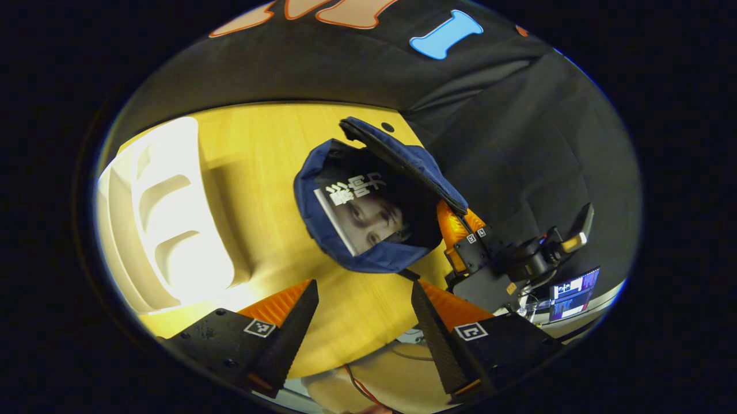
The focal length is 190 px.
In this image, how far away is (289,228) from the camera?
341mm

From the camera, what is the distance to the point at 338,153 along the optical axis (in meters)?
0.381

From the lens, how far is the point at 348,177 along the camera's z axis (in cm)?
37.9

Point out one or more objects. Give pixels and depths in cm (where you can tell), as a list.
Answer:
- yellow table (270, 155): 36.5 cm
- book (363, 215)

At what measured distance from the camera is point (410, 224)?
0.395 m

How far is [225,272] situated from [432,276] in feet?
1.641

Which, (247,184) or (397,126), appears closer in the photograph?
(247,184)

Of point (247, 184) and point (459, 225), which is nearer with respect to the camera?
point (459, 225)

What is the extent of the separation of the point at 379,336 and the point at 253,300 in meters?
0.297

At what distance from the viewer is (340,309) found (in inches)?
12.93

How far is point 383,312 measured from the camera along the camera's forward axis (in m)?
0.373

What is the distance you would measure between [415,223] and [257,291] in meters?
0.363

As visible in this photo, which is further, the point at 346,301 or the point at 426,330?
the point at 346,301

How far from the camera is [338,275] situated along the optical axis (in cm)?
35.6

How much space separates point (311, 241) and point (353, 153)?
24.0 cm

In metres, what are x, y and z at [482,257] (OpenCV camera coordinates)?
(0.151, 0.071, 0.205)

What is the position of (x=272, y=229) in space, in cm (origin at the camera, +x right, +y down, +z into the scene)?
(-19.0, 4.1, 32.3)

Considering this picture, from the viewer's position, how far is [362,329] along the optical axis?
332mm
